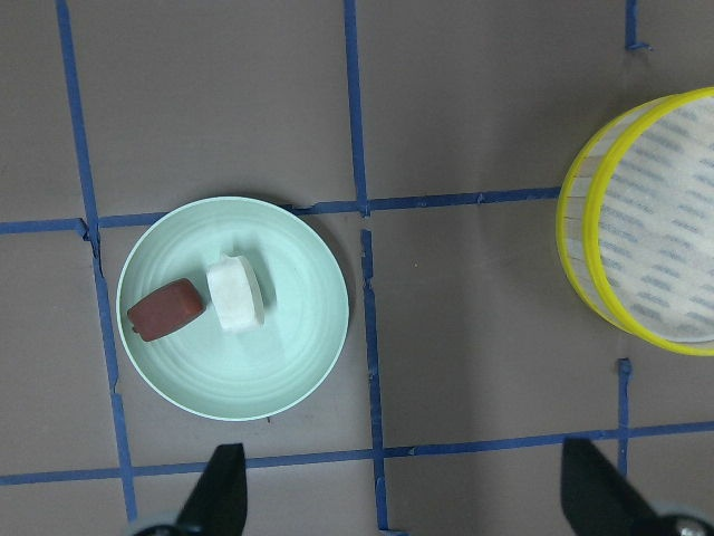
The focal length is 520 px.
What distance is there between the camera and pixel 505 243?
1.567 feet

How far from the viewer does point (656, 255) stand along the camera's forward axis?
17.96 inches

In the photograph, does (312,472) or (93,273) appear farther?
(312,472)

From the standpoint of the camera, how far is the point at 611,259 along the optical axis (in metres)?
0.454

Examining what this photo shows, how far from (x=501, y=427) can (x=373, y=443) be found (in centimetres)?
12.6

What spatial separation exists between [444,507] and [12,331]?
443mm

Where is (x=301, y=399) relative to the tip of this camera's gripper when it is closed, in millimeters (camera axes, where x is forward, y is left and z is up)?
(304, 65, -58)

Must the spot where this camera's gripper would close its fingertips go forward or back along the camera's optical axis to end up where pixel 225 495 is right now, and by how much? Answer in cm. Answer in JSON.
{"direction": "back", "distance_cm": 3.5}

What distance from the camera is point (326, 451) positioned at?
19.78 inches

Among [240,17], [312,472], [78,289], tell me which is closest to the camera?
[240,17]

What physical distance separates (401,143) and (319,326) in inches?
7.12

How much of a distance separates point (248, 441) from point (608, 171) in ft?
1.308

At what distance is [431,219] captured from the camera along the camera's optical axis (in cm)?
47.2

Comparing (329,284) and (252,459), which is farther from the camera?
(252,459)

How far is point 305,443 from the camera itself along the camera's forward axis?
1.642 feet

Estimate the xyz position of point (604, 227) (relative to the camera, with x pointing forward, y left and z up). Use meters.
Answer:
(0.449, -0.212, 0.037)

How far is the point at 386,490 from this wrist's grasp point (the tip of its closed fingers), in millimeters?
385

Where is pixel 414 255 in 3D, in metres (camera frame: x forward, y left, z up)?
(0.477, -0.050, 0.014)

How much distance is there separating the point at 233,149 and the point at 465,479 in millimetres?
385

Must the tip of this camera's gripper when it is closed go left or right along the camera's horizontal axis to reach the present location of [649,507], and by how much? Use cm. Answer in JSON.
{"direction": "right", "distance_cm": 5.2}

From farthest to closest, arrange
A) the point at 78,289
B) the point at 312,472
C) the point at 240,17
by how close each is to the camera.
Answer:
the point at 312,472, the point at 78,289, the point at 240,17

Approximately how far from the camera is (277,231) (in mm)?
461

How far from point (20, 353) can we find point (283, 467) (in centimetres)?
26.7

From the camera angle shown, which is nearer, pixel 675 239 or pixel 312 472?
pixel 675 239

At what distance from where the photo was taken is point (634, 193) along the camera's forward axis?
17.60 inches

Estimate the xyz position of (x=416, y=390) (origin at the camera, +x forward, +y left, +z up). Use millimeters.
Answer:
(496, -54, -115)

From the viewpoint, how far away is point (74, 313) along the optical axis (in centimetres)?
47.4
